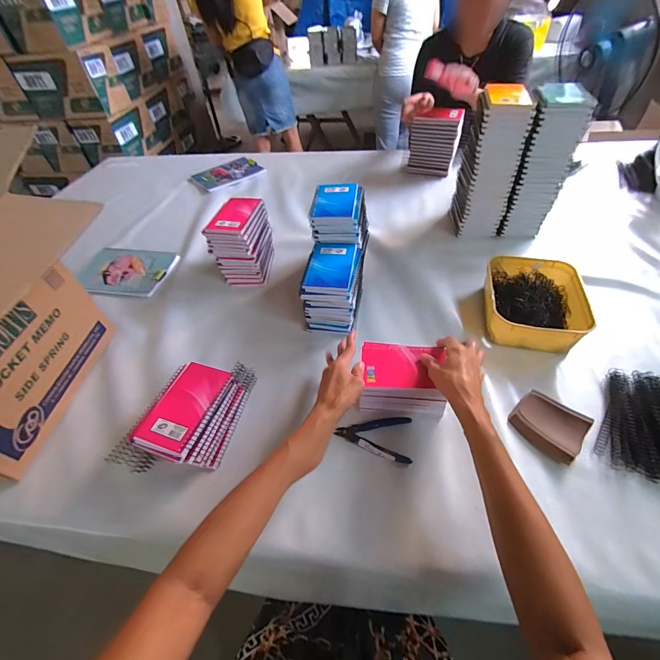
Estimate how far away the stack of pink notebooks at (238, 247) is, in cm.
74.1
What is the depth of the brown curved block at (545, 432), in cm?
47.8
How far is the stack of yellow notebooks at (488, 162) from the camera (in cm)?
74.5
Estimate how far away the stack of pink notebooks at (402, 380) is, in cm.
52.0
